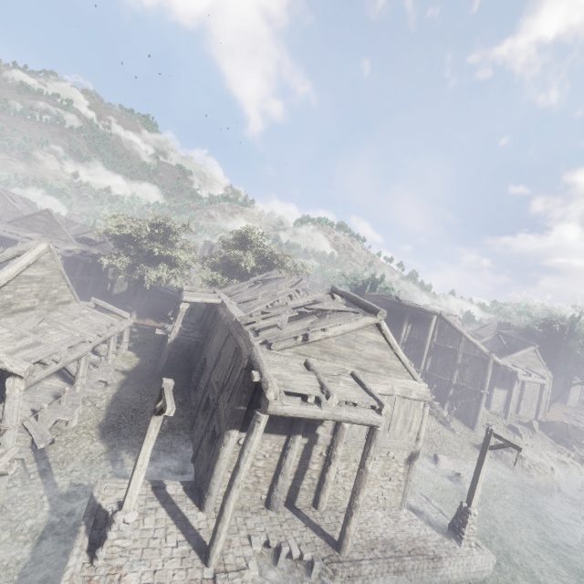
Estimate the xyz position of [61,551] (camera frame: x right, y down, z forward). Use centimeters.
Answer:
(-692, 780, 877)

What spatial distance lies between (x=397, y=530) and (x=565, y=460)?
2414cm

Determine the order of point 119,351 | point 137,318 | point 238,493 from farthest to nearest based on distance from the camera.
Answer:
point 137,318
point 119,351
point 238,493

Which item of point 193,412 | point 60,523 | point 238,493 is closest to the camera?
point 238,493

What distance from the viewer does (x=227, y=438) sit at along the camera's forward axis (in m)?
10.3

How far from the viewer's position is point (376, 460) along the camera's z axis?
13.2 meters

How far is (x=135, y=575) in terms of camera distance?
24.6ft

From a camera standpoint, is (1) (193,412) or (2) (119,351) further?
(2) (119,351)

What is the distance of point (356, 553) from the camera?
34.3 ft

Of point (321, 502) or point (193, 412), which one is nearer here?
point (321, 502)

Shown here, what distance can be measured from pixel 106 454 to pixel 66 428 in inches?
96.5

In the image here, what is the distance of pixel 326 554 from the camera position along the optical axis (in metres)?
10.0

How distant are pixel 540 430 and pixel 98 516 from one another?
126 feet

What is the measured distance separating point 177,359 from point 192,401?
586cm

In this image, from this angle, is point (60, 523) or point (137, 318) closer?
point (60, 523)

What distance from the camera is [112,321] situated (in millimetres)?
17078

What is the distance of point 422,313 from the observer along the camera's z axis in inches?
1075

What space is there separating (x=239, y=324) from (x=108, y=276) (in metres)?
35.7

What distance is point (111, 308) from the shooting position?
19312mm

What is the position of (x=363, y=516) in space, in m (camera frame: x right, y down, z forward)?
(3.09, 9.66, 12.59)

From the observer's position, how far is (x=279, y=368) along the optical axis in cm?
1019

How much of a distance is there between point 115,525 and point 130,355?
14.1 meters

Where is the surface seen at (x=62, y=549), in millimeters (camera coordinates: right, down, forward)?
(-6926, 7780, 8812)
